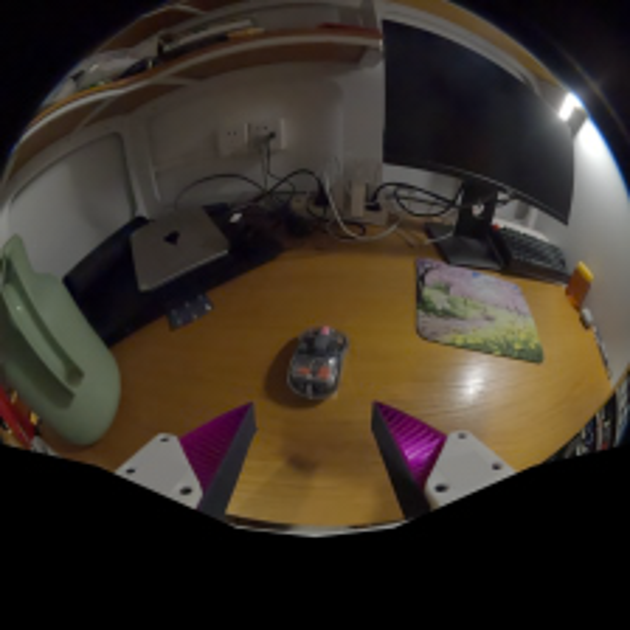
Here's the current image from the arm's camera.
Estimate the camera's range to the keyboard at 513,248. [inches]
16.2
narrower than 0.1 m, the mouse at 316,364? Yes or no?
yes
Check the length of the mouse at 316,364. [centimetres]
8.5
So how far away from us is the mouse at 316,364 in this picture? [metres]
0.261
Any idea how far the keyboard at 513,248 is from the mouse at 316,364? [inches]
20.6
